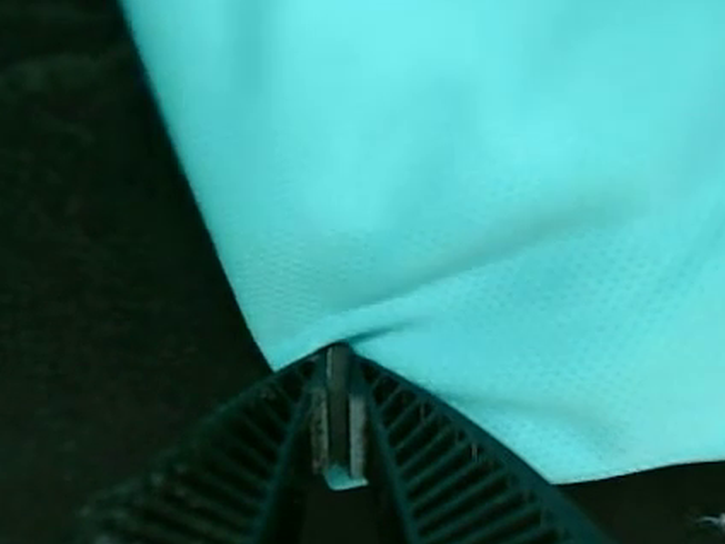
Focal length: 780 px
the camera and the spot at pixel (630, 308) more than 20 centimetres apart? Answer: No.
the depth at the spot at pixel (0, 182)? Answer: Around 13.6 centimetres.
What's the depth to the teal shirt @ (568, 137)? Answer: Around 12.3 centimetres.
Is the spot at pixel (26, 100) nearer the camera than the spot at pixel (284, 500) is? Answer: No.
